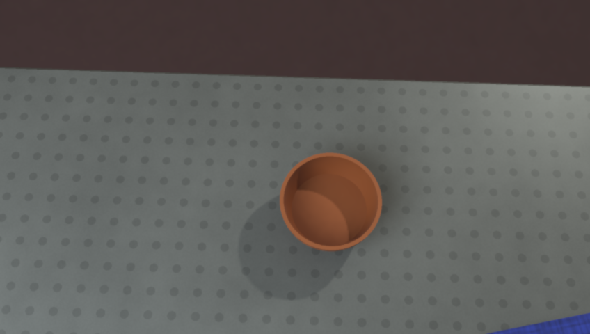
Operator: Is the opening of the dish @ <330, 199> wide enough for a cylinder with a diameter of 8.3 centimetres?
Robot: no
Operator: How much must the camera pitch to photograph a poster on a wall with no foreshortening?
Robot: about 69 deg
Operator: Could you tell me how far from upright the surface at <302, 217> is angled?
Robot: about 90 deg
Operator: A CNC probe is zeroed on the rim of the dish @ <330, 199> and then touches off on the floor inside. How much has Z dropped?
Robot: about 1.6 centimetres
